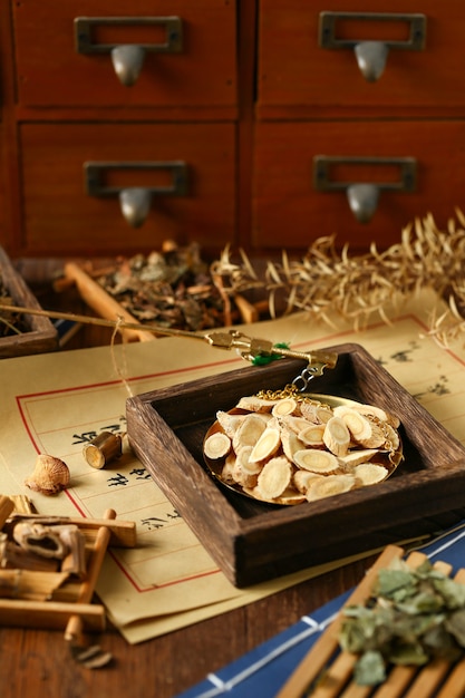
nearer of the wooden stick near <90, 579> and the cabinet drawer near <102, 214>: The wooden stick.
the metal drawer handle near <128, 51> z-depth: 0.994 m.
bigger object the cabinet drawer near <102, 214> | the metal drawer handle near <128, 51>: The cabinet drawer.
